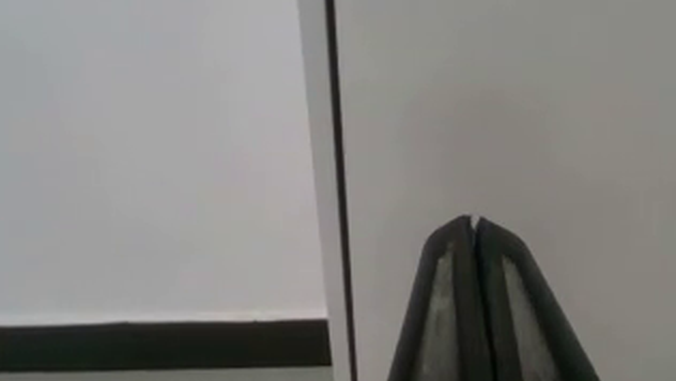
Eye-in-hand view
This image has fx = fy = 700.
sensor-to-point <165, 223> distance (m): 0.615
line length point <247, 123> to point <647, 195> (m): 0.353
further back: point <60, 61> or point <354, 257>: point <60, 61>
which nearer point <247, 123> or point <364, 140>: point <364, 140>
distance camera to point <647, 195> (m): 0.257
viewer distance to point <388, 277> (m): 0.280
point <165, 223> ↔ point <60, 61> distance (m): 0.152
